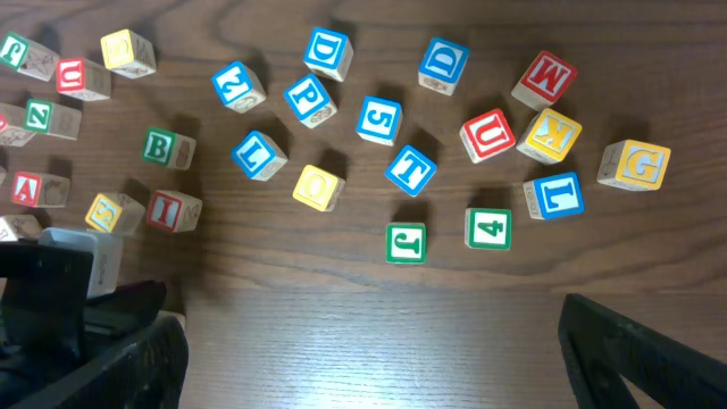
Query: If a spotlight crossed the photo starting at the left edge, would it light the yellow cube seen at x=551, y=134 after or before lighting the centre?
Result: after
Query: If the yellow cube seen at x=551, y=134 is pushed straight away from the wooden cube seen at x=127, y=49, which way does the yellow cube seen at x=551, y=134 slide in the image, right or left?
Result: right
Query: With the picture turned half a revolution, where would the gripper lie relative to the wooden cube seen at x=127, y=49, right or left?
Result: left
